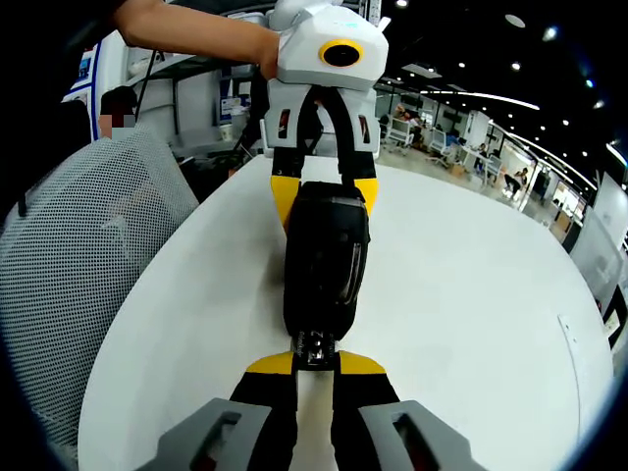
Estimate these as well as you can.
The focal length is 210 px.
In camera coordinates, the tape @ column 327, row 250 has a depth of 0.4ft.
In this image, the depth of the surface at column 461, row 116 is roughly 11.5ft.
The surface at column 388, row 171 is at a depth of 1.5ft.
Comparing the surface at column 467, row 131 with the surface at column 414, row 281, the object at greater depth is the surface at column 467, row 131.
The camera sees the surface at column 465, row 184 at a depth of 9.9ft.
The camera depth at the surface at column 419, row 142 is 13.3ft.
The camera depth at the surface at column 357, row 348 is 0.4ft.
In the real scene, the surface at column 461, row 116 and the surface at column 414, row 281 are separated by 19.8ft, point to point.
